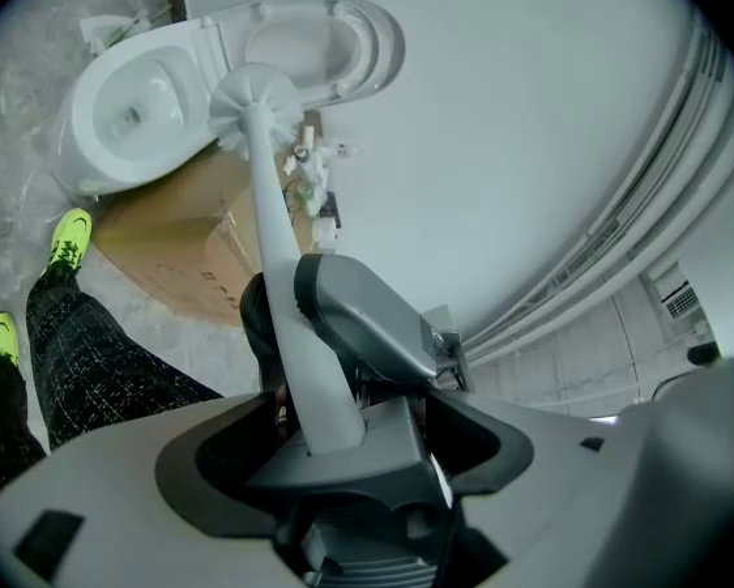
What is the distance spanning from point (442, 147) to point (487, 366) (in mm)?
2728

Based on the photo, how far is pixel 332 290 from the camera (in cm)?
7.3

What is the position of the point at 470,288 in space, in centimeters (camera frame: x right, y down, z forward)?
(98.0, -5.5, 176.3)

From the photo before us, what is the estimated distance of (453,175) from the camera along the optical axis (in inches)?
36.80

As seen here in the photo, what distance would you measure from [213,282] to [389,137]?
94.9cm

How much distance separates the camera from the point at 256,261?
1.415 ft

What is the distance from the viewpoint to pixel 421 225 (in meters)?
1.206

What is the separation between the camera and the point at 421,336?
0.105 m

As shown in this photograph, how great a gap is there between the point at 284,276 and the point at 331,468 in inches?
3.36

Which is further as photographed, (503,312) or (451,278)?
(503,312)

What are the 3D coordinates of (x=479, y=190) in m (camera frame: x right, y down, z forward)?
(0.659, -0.597, 0.992)

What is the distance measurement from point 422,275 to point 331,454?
5.342ft

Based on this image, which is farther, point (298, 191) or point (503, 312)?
point (503, 312)

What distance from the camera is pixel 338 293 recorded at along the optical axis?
0.075m

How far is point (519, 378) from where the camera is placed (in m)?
1.921

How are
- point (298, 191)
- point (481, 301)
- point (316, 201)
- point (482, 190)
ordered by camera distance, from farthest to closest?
point (481, 301), point (482, 190), point (316, 201), point (298, 191)

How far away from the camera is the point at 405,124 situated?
74.2 cm
